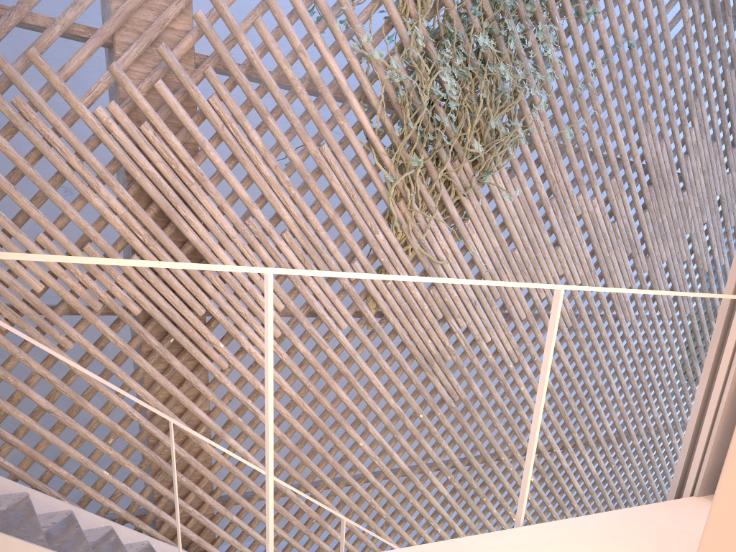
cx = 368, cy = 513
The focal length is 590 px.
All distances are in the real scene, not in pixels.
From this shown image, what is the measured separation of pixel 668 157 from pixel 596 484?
75.2 inches

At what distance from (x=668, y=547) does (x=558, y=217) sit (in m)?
2.28

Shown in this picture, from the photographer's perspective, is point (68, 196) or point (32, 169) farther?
point (68, 196)

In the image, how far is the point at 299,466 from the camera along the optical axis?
2.66 metres

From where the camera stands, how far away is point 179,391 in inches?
85.7

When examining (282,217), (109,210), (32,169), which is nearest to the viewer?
(32,169)

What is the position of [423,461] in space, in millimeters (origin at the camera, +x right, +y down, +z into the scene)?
(288, -273, 3060)

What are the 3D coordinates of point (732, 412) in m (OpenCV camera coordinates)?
(0.89, -0.25, 1.45)

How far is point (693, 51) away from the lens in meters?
3.00

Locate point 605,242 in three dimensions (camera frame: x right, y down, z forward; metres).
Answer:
(1.27, -1.45, 3.15)

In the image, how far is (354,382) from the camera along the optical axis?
2579 millimetres

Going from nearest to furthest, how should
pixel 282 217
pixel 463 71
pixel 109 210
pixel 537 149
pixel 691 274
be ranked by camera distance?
pixel 109 210 → pixel 282 217 → pixel 463 71 → pixel 537 149 → pixel 691 274

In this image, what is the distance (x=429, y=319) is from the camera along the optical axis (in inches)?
106

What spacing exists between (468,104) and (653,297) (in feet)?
6.07

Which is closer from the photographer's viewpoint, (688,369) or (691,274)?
(691,274)

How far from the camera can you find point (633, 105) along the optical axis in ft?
9.55

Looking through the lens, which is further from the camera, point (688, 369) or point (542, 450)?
point (688, 369)

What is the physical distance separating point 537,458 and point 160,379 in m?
2.21

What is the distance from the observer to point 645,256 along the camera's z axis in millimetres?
3398

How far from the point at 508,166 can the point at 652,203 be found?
4.14 ft

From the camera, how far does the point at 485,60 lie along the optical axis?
2401 mm

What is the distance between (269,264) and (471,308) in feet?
3.44

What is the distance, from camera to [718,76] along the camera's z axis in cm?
316
